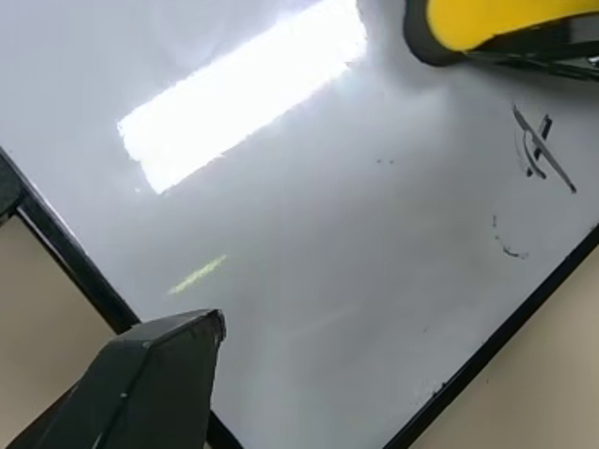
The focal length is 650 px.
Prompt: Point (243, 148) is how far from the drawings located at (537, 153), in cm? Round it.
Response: 9

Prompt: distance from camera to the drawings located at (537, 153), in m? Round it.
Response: 0.18

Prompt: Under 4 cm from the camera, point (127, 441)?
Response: No

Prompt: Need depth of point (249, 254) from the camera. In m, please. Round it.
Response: 0.14

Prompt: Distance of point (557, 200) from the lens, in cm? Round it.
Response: 18

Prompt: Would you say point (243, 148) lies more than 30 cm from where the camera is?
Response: No

